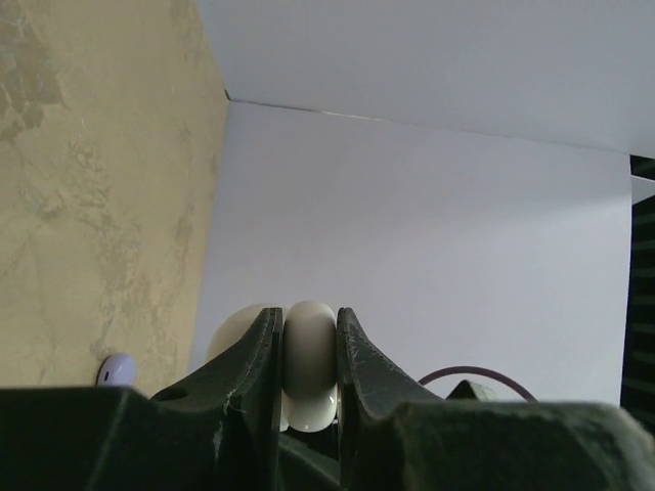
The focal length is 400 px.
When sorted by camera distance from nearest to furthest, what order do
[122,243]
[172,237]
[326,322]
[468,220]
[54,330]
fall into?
[326,322]
[54,330]
[122,243]
[172,237]
[468,220]

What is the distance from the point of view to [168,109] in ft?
1.621

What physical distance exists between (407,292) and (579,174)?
496 millimetres

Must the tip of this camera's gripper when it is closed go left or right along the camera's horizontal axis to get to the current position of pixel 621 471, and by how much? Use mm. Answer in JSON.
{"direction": "right", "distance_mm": 32}

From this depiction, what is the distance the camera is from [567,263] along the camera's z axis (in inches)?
34.15

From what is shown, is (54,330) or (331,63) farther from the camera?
(331,63)

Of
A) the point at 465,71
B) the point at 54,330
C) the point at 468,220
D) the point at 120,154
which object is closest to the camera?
the point at 54,330

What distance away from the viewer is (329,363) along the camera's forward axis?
0.090 meters

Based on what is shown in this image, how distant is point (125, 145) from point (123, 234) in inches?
3.55

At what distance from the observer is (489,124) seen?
85.3 cm

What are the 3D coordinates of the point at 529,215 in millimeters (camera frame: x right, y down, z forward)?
(436, -74, 876)

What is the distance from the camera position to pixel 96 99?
332 mm

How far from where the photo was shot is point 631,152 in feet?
3.039

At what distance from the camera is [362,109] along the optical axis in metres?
0.844

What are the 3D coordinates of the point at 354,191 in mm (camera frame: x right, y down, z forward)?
(46, -121, 841)

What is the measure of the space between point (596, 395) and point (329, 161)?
0.747 meters

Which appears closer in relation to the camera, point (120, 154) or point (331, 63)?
point (120, 154)

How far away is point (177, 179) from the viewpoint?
1.828 feet

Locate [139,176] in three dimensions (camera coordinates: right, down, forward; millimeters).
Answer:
(-211, -79, 433)

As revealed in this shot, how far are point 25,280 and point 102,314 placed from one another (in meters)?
0.122

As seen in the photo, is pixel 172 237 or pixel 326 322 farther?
pixel 172 237

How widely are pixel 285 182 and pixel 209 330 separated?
1.089 ft

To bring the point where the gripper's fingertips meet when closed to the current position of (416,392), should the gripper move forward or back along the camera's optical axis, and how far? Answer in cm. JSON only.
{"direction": "back", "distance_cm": 7.5}

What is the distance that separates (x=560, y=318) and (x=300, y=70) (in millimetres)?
734

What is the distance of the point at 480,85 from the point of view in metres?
0.720

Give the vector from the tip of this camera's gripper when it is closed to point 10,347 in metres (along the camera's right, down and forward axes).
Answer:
(-0.207, 0.041, 0.115)

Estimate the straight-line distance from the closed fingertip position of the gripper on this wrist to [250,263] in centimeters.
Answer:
66.3
